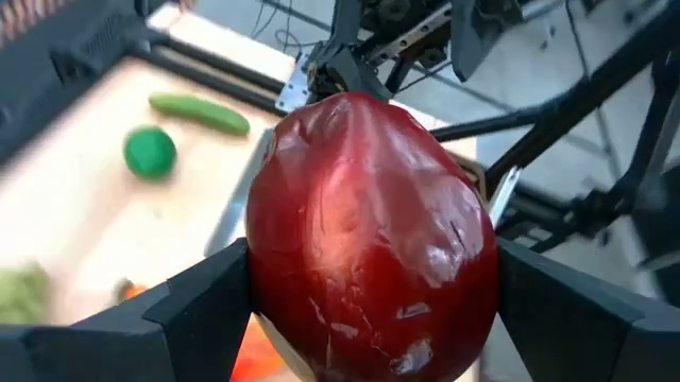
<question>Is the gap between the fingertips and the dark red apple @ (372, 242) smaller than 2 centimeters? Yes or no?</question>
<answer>no</answer>
